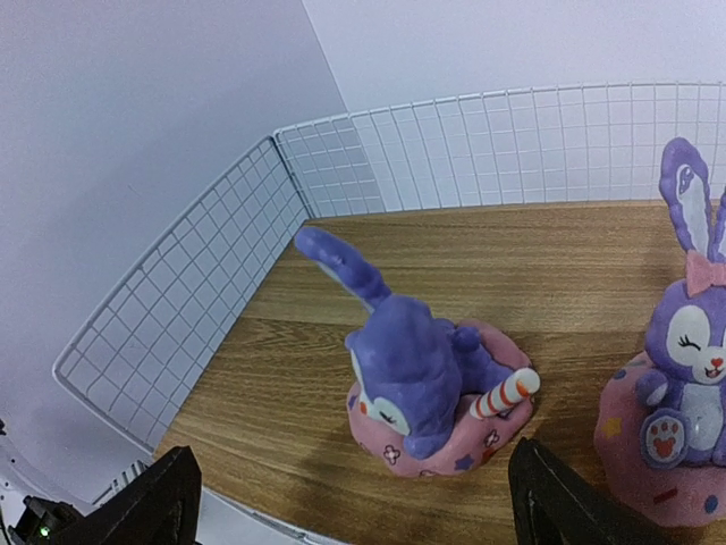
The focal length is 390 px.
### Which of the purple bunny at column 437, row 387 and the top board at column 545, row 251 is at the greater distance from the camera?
Of the two, the purple bunny at column 437, row 387 and the top board at column 545, row 251, the farther is the top board.

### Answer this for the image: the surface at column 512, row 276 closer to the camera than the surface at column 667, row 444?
no

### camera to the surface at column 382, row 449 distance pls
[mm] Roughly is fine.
The surface at column 382, row 449 sits 113 millimeters from the camera.

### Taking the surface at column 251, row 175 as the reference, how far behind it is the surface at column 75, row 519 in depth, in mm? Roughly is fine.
The depth of the surface at column 75, row 519 exceeds that of the surface at column 251, row 175 by 54 millimeters.

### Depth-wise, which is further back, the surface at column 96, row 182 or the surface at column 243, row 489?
For the surface at column 96, row 182 versus the surface at column 243, row 489, the deeper object is the surface at column 96, row 182.

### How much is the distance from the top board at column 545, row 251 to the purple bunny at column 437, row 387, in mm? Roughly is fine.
The segment joining the top board at column 545, row 251 and the purple bunny at column 437, row 387 has a length of 117 millimeters.

